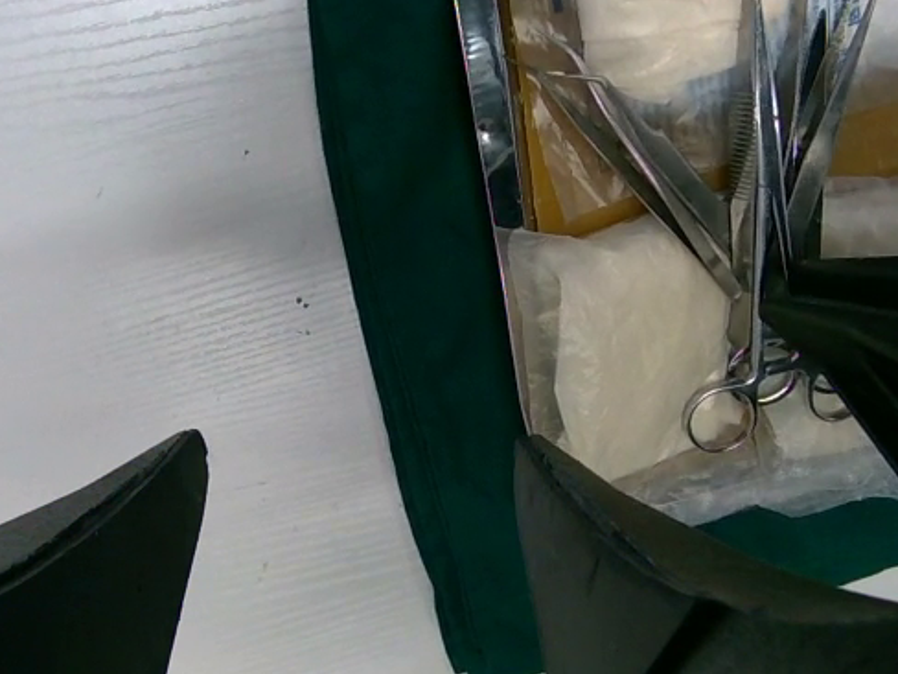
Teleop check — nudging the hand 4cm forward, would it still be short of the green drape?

Yep

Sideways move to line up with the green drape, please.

0.5cm right

